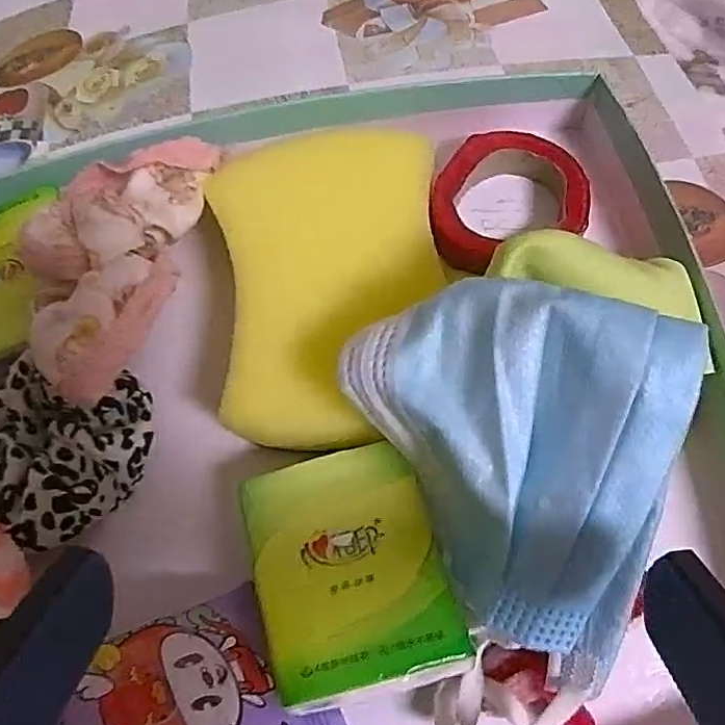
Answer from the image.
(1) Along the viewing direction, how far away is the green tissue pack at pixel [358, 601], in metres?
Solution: around 0.143 m
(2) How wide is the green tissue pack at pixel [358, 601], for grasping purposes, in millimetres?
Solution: around 45 mm
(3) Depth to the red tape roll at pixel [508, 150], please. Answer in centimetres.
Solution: around 21.3 cm
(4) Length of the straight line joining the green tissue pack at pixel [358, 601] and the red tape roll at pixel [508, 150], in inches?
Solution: around 6.2 in
